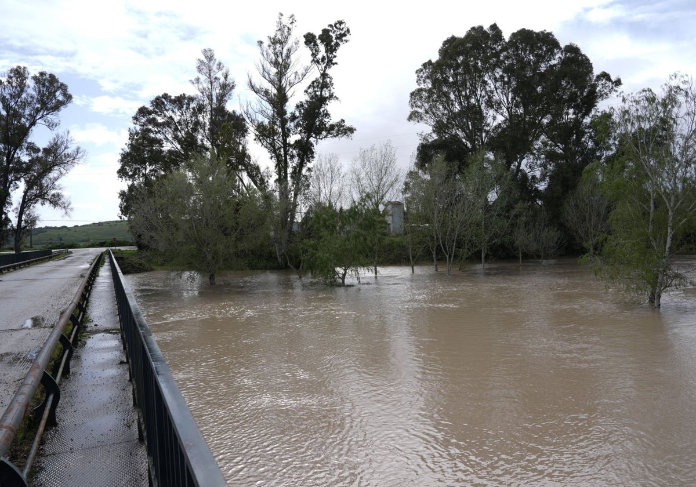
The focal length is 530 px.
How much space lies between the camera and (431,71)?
1660 inches

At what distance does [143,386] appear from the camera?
3.64 m

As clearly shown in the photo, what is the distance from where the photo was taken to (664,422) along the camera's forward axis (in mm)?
6707

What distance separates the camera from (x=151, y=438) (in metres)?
3.26

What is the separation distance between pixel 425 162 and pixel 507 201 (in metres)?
6.88

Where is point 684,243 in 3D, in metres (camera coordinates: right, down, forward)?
(11.17, 0.01, 17.45)

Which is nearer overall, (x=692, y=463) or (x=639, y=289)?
(x=692, y=463)

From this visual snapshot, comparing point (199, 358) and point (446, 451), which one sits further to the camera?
point (199, 358)

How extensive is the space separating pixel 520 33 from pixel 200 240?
103 ft

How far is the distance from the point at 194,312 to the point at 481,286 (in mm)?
12940

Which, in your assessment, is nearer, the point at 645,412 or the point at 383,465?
the point at 383,465

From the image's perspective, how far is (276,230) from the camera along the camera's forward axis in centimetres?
2923

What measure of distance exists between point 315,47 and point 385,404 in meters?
32.0

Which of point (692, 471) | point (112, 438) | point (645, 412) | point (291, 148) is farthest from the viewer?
point (291, 148)

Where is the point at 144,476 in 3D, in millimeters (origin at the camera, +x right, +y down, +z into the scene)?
(-1431, 1635, 3686)

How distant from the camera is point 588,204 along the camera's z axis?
36.0m

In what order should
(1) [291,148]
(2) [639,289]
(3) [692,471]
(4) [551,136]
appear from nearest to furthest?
(3) [692,471]
(2) [639,289]
(1) [291,148]
(4) [551,136]

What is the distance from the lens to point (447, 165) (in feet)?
114

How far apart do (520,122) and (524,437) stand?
38727 mm

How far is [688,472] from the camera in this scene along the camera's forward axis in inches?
213

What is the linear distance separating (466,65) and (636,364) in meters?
35.6

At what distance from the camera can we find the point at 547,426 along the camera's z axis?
21.7 ft

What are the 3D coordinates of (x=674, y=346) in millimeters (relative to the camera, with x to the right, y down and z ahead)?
(6859, 2164, 11039)
